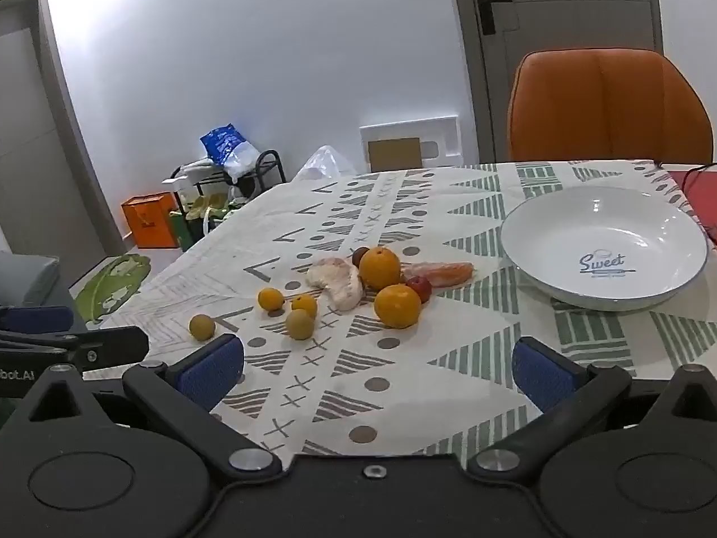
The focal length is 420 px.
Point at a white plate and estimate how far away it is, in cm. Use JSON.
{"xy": [600, 248], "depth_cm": 39.0}
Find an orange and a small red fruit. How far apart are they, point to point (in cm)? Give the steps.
Orange: at (396, 304), depth ≈ 34.9 cm
Small red fruit: at (421, 286), depth ≈ 38.1 cm
Offset in the image plane ≈ 2.6 cm
Depth offset = 38.1 − 34.9 = 3.2 cm
Total distance = √(offset in the image plane² + depth offset²) = √(2.6² + 3.2²) = 4.1 cm
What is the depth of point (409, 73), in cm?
176.6
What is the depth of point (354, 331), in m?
0.367
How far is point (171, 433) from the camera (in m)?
0.063
